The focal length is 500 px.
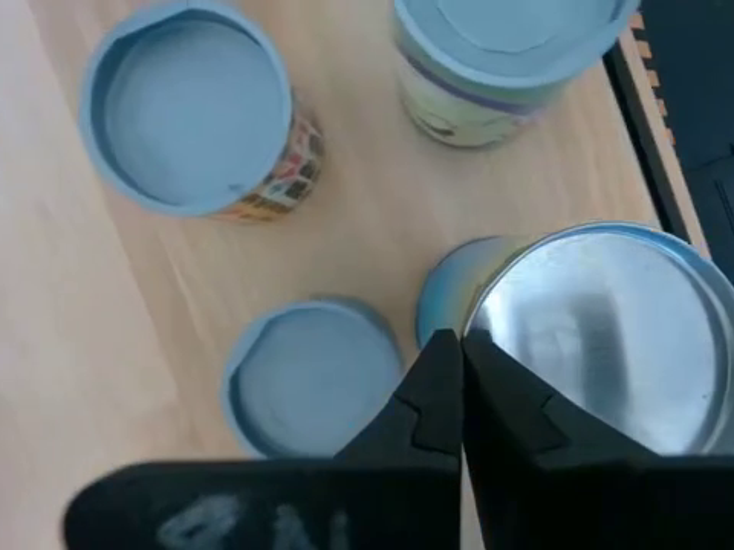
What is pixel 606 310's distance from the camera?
112mm

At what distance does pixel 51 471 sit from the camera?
10.69 inches

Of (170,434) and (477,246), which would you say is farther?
(170,434)

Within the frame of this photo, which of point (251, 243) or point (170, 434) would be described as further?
point (170, 434)

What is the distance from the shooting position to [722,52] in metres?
0.99

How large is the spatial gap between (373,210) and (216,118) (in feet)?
0.24

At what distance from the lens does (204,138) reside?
0.520 feet

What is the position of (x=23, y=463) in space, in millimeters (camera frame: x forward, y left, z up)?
(273, 179, -99)

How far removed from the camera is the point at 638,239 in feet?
0.36

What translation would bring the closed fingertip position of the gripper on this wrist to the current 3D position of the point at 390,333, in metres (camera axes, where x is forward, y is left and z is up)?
(0.088, 0.009, -0.005)

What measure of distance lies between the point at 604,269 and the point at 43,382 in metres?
0.28

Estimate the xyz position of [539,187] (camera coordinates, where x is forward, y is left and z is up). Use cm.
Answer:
(19.9, -7.1, 3.6)

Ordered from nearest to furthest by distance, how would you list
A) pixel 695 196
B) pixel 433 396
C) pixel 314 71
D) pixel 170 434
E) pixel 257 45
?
pixel 433 396 < pixel 257 45 < pixel 314 71 < pixel 170 434 < pixel 695 196

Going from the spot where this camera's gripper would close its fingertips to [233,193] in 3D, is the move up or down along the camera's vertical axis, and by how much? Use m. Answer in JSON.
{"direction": "up", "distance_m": 0.043}

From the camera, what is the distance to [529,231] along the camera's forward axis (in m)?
0.20

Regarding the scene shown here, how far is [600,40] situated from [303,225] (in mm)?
130

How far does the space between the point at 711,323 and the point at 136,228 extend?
9.88 inches

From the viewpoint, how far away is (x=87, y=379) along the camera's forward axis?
0.27m

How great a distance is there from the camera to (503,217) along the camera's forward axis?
20.2 cm

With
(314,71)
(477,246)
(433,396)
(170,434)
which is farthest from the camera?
(170,434)

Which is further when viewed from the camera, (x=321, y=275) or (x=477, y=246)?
(x=321, y=275)

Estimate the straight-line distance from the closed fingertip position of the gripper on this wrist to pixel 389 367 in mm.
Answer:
76

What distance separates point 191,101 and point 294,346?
0.09m

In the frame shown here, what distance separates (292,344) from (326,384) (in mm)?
19

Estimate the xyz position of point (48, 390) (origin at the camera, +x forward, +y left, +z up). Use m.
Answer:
(0.269, 0.165, -0.060)

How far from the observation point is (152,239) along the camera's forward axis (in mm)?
260

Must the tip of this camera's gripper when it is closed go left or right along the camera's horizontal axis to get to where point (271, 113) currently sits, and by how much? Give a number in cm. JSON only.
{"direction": "left", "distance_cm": 4.8}
